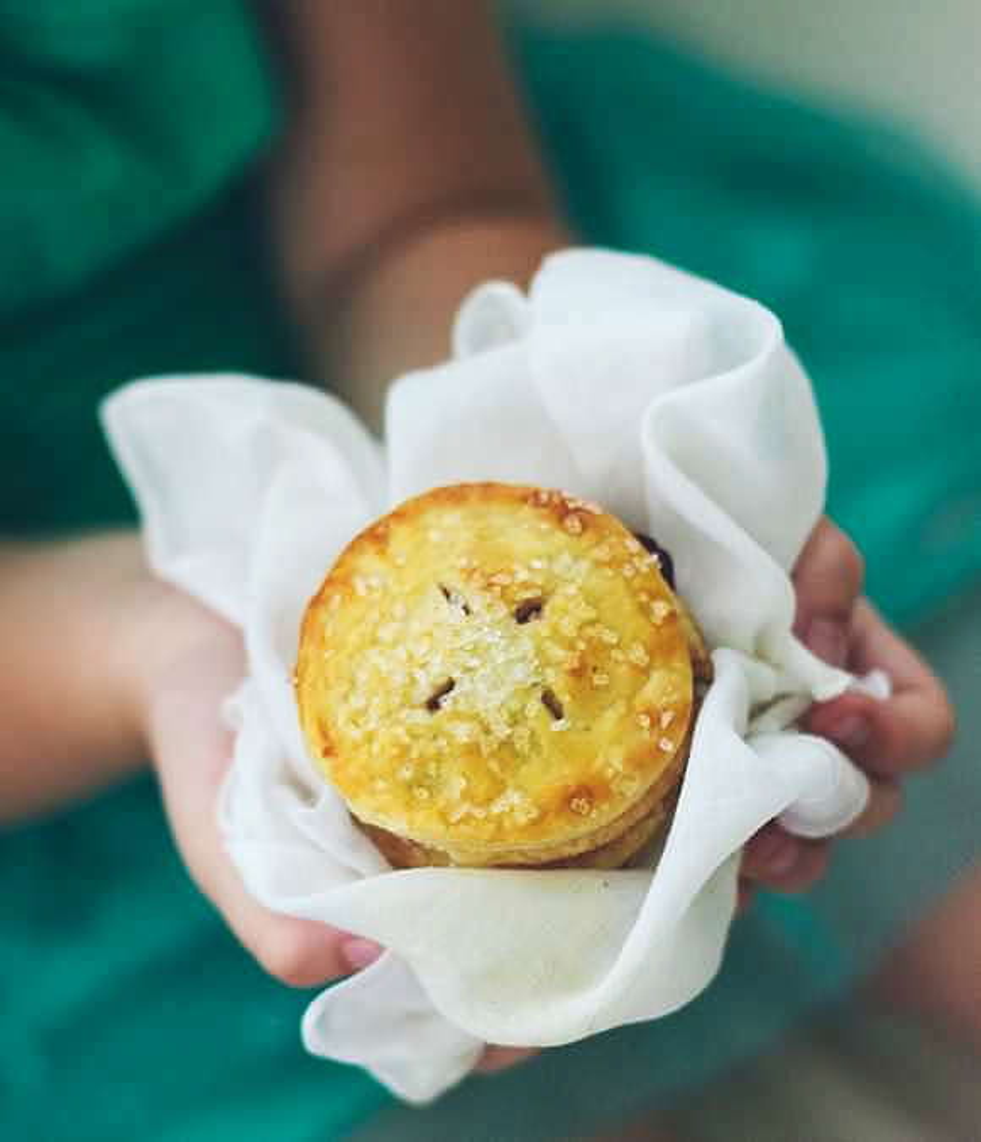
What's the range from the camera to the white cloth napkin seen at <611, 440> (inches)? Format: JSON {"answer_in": 17.2}
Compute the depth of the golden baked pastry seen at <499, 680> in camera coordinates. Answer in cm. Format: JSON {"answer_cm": 38.9}
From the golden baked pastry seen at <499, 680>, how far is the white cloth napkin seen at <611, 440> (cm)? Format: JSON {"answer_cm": 7.1}
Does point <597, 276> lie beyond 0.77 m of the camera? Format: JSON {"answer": false}
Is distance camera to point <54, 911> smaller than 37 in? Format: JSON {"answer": true}
